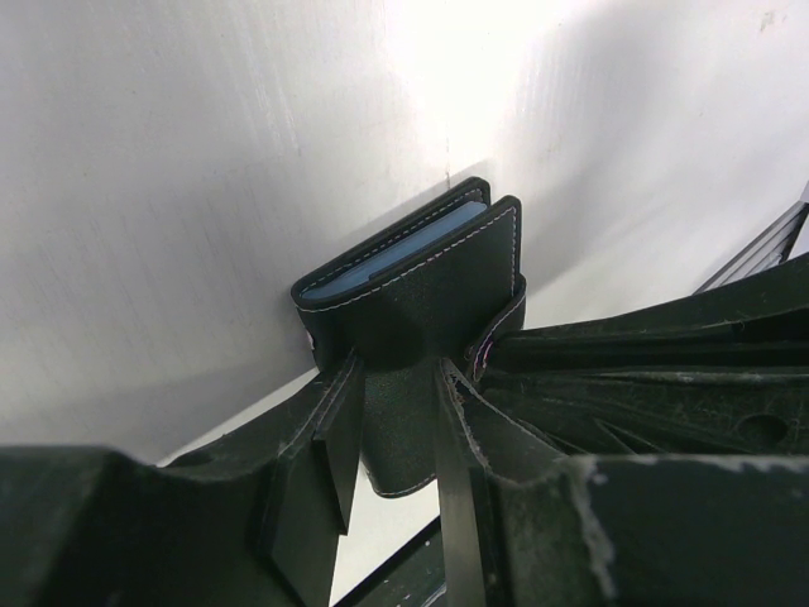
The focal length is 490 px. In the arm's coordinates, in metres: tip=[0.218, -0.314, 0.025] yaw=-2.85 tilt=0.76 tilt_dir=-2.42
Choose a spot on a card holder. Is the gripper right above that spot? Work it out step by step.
Card holder: pixel (427, 306)
Where the gripper would land: (385, 353)
Gap right in the image ≈ 0.016 m
Gap up in the image ≈ 0.012 m
Image right, in the arm's axes = (cos(yaw), sin(yaw)) = (cos(-2.85), sin(-2.85)) = (-0.958, -0.287)
Image up, in the arm's axes = (-sin(yaw), cos(yaw)) = (0.287, -0.958)
Move = gap right × image right + gap up × image up = 0.016 × (-0.958, -0.287) + 0.012 × (0.287, -0.958) = (-0.012, -0.016) m
Goal = tip + move = (0.218, -0.314) + (-0.012, -0.016) = (0.206, -0.330) m
Distance to move = √((-0.012)² + (-0.016)²) = 0.02000 m
Lined up (within 0.02 m)? 0.02000 ≥ 0.02, so no
